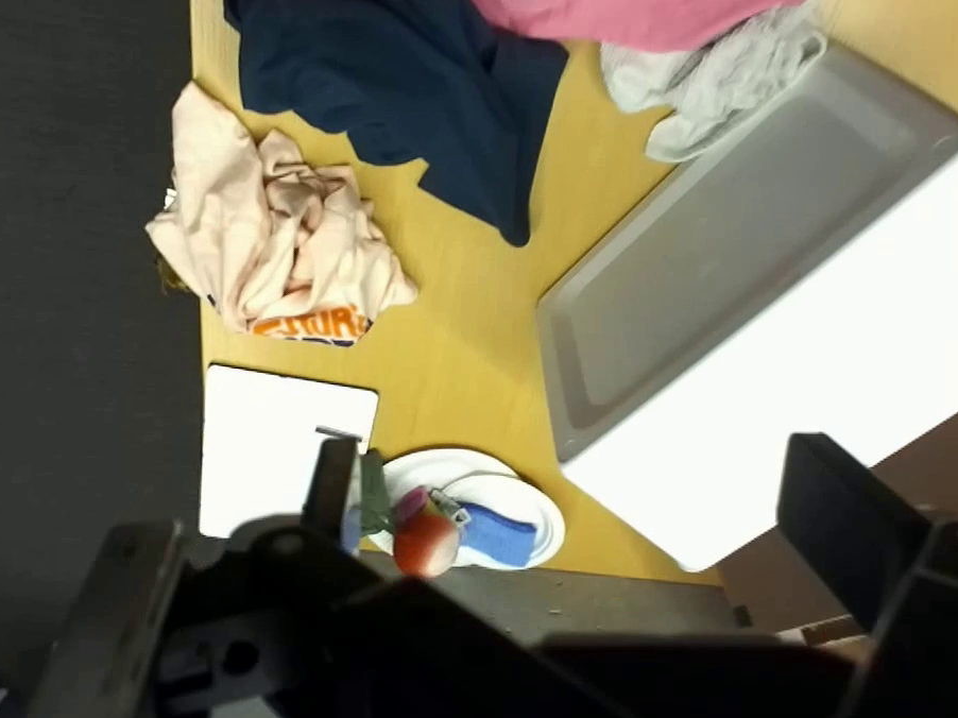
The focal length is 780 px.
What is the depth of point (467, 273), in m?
0.810
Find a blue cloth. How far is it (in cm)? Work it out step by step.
Position in the image: (499, 534)
Opposite edges: (466, 524), (532, 550)
Apparent size = sqrt((532 - 466)**2 + (550 - 524)**2) = 71 px
Actual size ~ 10.0 cm
Distance from the camera = focal length * actual size / apparent size = 780 * 10.0 / 71 = 109.9 cm
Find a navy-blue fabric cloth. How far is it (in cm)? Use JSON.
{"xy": [395, 70], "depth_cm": 59.8}
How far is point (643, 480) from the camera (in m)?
0.594
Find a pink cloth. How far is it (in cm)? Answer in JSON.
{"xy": [664, 33], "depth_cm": 60.7}
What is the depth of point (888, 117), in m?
0.511
